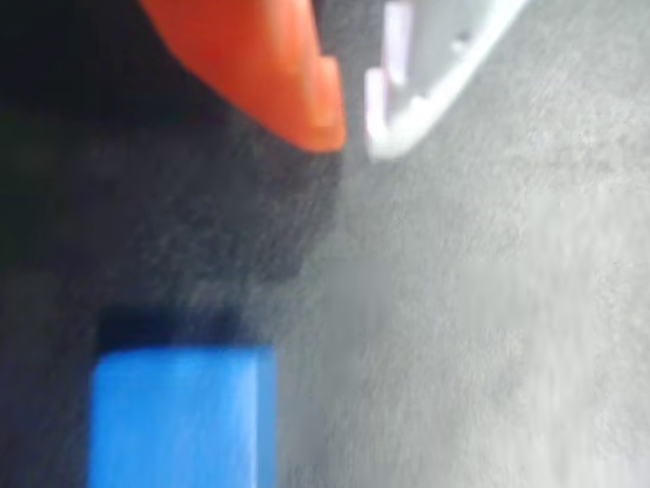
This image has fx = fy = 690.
I'd like the distance from the camera to the spot at (613,69). A rough figure will do.
The spot at (613,69) appears at a camera distance of 163 mm.
Would the blue cube at (182,418) be farther from the viewpoint than the spot at (471,83)? True or false?
false
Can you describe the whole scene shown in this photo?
A gripper with one orange finger and one white finger reaches in from the top of a blurry view. Below it, a bright blue block sits on a plain grey surface, partly cut off by the bottom edge. The left side is in dark shadow, while the right side is brighter.
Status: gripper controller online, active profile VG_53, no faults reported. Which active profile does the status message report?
VG_53
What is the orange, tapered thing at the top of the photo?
A gripper finger
Work out how far the spot at (578,364) is from the camera's viewpoint. A rough figure will do.
From the lens, the spot at (578,364) is about 152 mm away.
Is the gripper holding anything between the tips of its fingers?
No, there is nothing between the fingertips.
